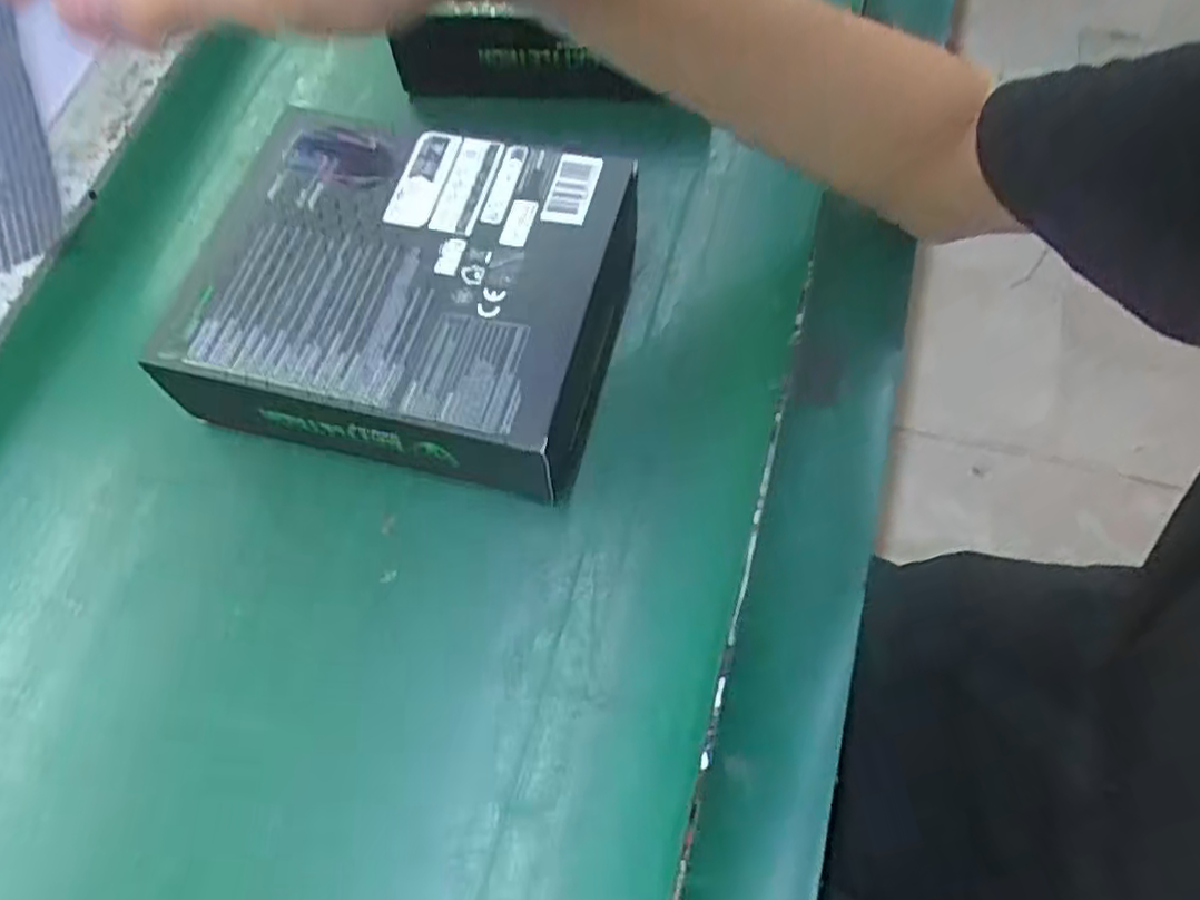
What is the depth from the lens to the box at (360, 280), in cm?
39.3
